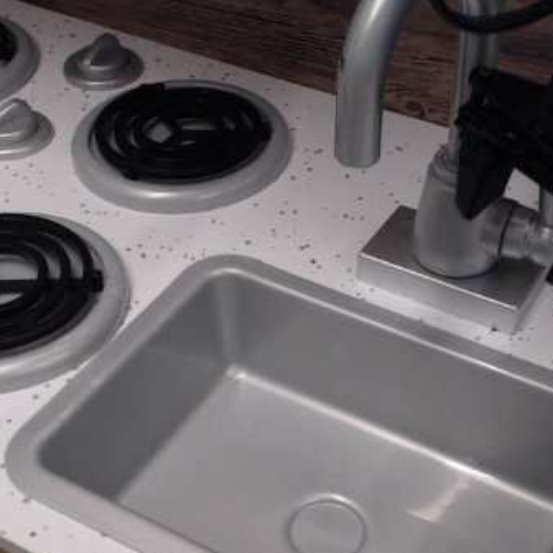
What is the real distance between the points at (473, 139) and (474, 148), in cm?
0.5
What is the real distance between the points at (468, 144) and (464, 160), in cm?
0.9
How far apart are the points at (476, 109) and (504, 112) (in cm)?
2.3
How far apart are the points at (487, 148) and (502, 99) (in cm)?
2.1
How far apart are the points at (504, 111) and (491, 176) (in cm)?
4.1
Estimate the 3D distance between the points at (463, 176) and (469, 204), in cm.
1.5
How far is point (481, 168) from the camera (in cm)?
43.4
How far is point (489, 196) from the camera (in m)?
0.466
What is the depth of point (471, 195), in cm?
44.9
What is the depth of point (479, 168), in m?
0.434
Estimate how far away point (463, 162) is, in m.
0.439
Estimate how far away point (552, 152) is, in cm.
40.1
